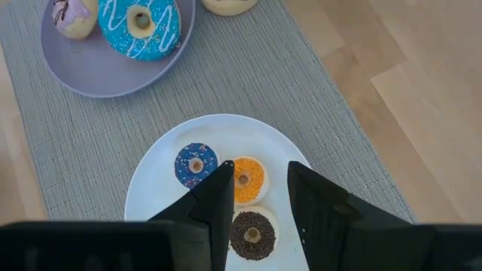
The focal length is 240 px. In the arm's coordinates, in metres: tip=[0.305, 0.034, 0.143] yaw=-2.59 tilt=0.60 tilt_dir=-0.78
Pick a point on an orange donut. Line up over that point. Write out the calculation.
Orange donut: pixel (248, 179)
Going straight down, the gripper lands at: (273, 185)
Error right in the image ≈ -0.023 m
Error up in the image ≈ 0.006 m
Image right, in the arm's axes = (cos(yaw), sin(yaw)) = (cos(-2.59), sin(-2.59)) = (-0.852, -0.524)
Image up, in the arm's axes = (-sin(yaw), cos(yaw)) = (0.524, -0.852)
Move = error right × image right + error up × image up = -0.023 × (-0.852, -0.524) + 0.006 × (0.524, -0.852) = (0.023, 0.007) m
Goal = tip + move = (0.305, 0.034) + (0.023, 0.007) = (0.328, 0.041) m
Length of the move = √(0.023² + 0.007²) = 0.024 m
Lined up to begin with (within 0.02 m)? 0.024 ≥ 0.02, so no
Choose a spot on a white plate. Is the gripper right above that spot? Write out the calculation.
White plate: pixel (151, 187)
Going straight down, the gripper lands at: (273, 185)
Error right in the image ≈ -0.130 m
Error up in the image ≈ -0.002 m
Image right, in the arm's axes = (cos(yaw), sin(yaw)) = (cos(-2.59), sin(-2.59)) = (-0.852, -0.524)
Image up, in the arm's axes = (-sin(yaw), cos(yaw)) = (0.524, -0.852)
Move = error right × image right + error up × image up = -0.130 × (-0.852, -0.524) + (-0.002) × (0.524, -0.852) = (0.110, 0.070) m
Goal = tip + move = (0.305, 0.034) + (0.110, 0.070) = (0.415, 0.104) m
Length of the move = √(0.110² + 0.070²) = 0.130 m
Lined up (within 0.02 m)? 0.130 ≥ 0.02, so no
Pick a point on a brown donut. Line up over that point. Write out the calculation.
Brown donut: pixel (252, 235)
Going straight down, the gripper lands at: (273, 185)
Error right in the image ≈ -0.021 m
Error up in the image ≈ -0.045 m
Image right, in the arm's axes = (cos(yaw), sin(yaw)) = (cos(-2.59), sin(-2.59)) = (-0.852, -0.524)
Image up, in the arm's axes = (-sin(yaw), cos(yaw)) = (0.524, -0.852)
Move = error right × image right + error up × image up = -0.021 × (-0.852, -0.524) + (-0.045) × (0.524, -0.852) = (-0.006, 0.049) m
Goal = tip + move = (0.305, 0.034) + (-0.006, 0.049) = (0.299, 0.083) m
Length of the move = √((-0.006)² + 0.049²) = 0.049 m
Lined up to begin with (within 0.02 m)? 0.049 ≥ 0.02, so no
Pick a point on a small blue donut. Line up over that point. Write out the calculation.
Small blue donut: pixel (196, 163)
Going straight down, the gripper lands at: (273, 185)
Error right in the image ≈ -0.077 m
Error up in the image ≈ 0.022 m
Image right, in the arm's axes = (cos(yaw), sin(yaw)) = (cos(-2.59), sin(-2.59)) = (-0.852, -0.524)
Image up, in the arm's axes = (-sin(yaw), cos(yaw)) = (0.524, -0.852)
Move = error right × image right + error up × image up = -0.077 × (-0.852, -0.524) + 0.022 × (0.524, -0.852) = (0.077, 0.022) m
Goal = tip + move = (0.305, 0.034) + (0.077, 0.022) = (0.382, 0.056) m
Length of the move = √(0.077² + 0.022²) = 0.080 m
Lined up to begin with (within 0.02 m)? 0.080 ≥ 0.02, so no
